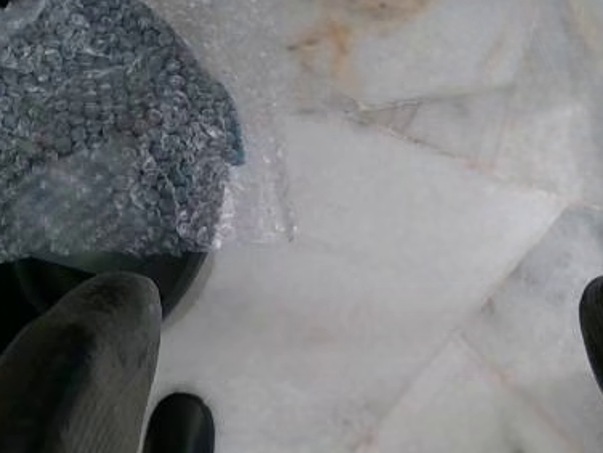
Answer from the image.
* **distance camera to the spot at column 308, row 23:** 74.0 centimeters.
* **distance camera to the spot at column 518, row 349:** 68.8 centimeters.
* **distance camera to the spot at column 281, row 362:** 66.9 centimeters.
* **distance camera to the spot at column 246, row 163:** 45.2 centimeters.
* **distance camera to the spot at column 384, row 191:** 70.8 centimeters.
